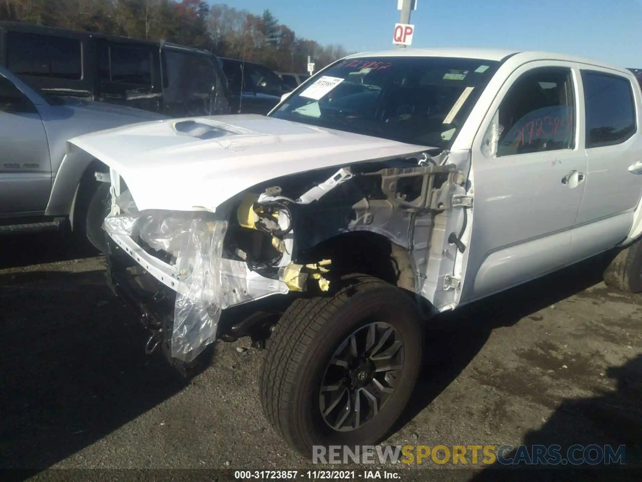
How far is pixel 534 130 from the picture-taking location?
3.28 meters

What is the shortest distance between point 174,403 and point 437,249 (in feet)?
5.41

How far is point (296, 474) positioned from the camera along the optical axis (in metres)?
2.55

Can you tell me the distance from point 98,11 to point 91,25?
140 cm

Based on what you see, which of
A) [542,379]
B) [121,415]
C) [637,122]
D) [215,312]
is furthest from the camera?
[637,122]

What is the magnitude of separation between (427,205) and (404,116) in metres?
0.90

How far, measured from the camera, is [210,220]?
7.30ft

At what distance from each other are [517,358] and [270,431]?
1890 millimetres

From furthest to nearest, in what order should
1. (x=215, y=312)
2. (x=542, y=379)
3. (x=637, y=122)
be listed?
(x=637, y=122), (x=542, y=379), (x=215, y=312)

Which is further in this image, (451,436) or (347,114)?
(347,114)

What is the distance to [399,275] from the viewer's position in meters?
2.82

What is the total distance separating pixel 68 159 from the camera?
155 inches

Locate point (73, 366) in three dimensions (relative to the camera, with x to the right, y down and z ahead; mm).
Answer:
(-1473, 747, 3219)

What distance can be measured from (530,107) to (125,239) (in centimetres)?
247

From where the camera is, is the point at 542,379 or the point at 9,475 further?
the point at 542,379

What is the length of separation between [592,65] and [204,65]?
543cm

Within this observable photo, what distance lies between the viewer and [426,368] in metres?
3.53

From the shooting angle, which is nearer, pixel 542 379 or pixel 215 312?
pixel 215 312

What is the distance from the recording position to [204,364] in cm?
341

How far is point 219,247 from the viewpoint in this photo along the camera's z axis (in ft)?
7.25

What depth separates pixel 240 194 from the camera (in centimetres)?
213

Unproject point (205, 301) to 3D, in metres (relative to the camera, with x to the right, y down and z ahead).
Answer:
(-0.47, 0.25, 2.21)

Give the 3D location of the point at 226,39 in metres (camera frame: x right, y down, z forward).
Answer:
(-3.22, -6.88, 18.53)
